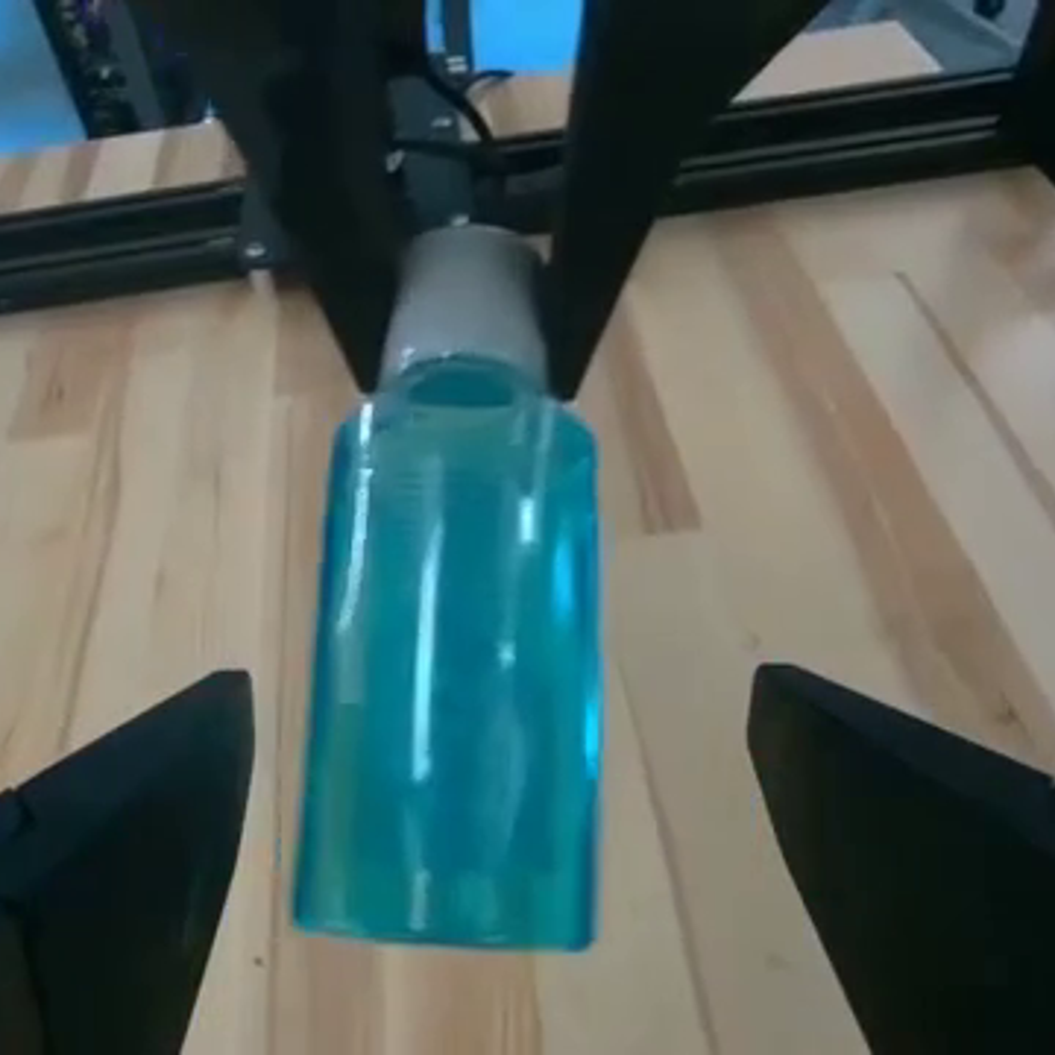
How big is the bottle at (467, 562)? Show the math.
True size ≈ 8.8 cm
Endpoints: (441, 941), (490, 231)
Size in pixels = √((490 - 441)² + (941 - 231)²) = 712 px
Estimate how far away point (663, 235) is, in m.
0.498
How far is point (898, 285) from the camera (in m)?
0.451
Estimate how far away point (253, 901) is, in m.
0.298
